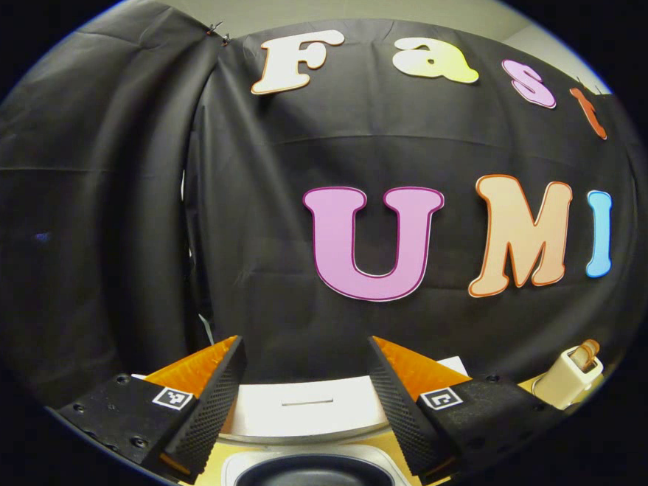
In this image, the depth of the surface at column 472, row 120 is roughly 0.40 meters.
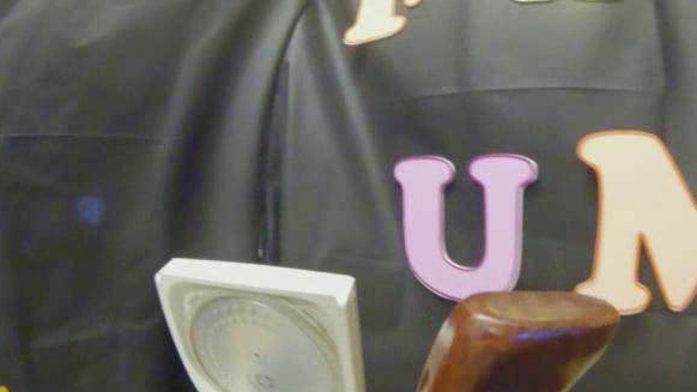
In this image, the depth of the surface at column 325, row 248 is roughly 0.81 meters.
